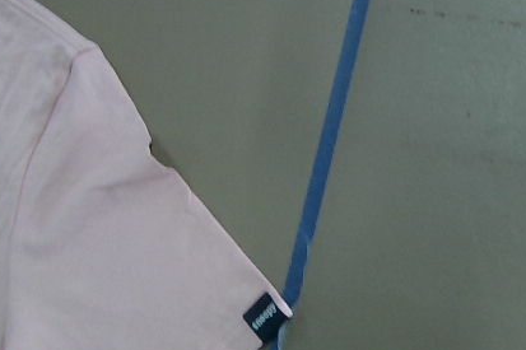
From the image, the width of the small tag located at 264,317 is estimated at 0.02 meters.
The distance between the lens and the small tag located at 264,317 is 0.33 meters.
